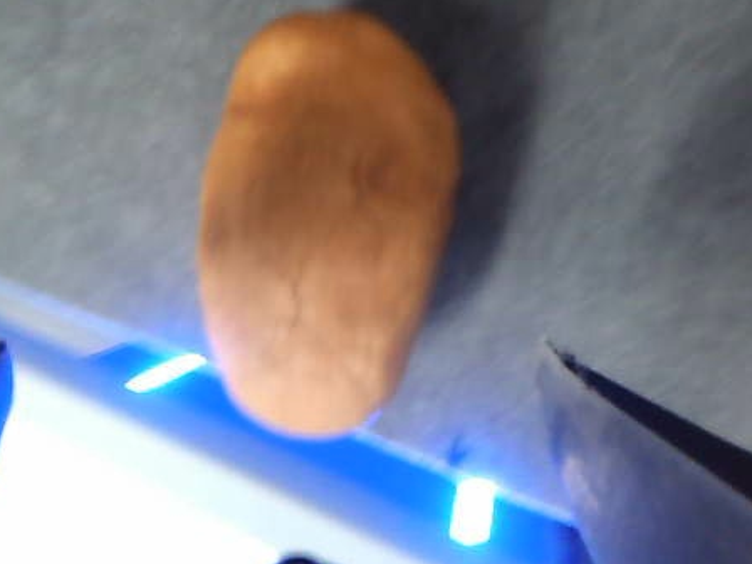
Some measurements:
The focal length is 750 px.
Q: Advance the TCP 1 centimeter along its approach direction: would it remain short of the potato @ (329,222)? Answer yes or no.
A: Yes
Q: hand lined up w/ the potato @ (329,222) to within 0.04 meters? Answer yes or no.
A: Yes
